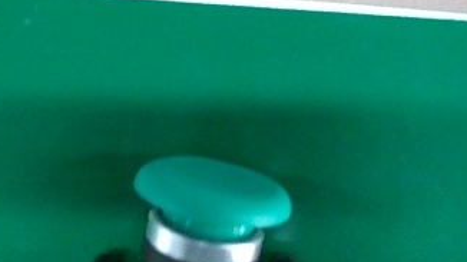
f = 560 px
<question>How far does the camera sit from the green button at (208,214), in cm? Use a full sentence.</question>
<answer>Seen from the camera, the green button at (208,214) lies at a depth of 12.2 cm.</answer>
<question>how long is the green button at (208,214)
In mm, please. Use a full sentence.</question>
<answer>A ruler laid along the green button at (208,214) would read about 38 mm.</answer>
